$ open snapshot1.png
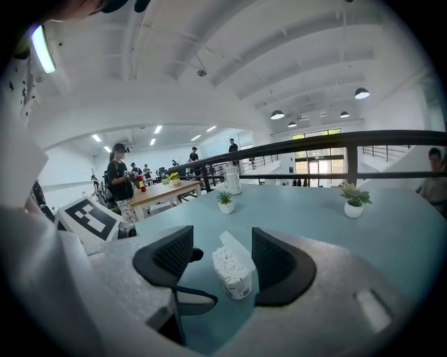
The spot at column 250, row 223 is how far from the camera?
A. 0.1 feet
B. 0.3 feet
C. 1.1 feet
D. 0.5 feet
C. 1.1 feet
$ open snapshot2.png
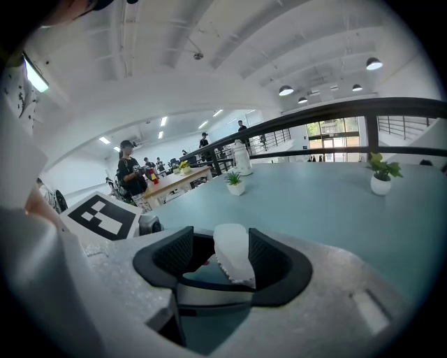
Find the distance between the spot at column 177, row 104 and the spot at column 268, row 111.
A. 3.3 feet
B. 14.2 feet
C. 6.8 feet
B. 14.2 feet
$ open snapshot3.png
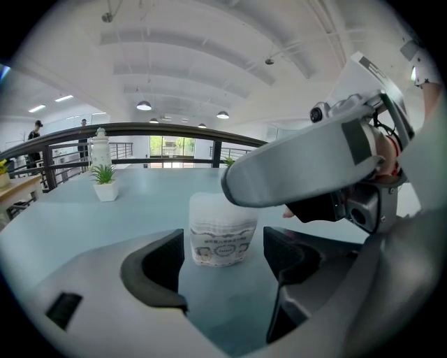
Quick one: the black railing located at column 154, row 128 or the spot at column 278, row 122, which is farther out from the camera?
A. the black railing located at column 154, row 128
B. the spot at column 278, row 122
B. the spot at column 278, row 122
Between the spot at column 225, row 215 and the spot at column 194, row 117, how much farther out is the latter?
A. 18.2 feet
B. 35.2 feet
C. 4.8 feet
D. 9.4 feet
A. 18.2 feet
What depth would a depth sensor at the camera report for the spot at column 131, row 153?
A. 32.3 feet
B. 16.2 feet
B. 16.2 feet
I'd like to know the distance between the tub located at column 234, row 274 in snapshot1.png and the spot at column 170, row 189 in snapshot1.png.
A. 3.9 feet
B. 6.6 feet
A. 3.9 feet
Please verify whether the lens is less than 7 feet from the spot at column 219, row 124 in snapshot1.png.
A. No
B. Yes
A. No
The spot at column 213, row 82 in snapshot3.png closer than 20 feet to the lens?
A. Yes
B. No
A. Yes
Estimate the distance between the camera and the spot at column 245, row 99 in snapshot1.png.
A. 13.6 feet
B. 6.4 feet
A. 13.6 feet
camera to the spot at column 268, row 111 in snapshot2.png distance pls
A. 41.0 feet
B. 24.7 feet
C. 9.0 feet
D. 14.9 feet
D. 14.9 feet
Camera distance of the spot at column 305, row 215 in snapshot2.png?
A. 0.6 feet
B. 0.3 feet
A. 0.6 feet
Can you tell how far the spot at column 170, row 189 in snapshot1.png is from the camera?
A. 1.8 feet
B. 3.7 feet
B. 3.7 feet
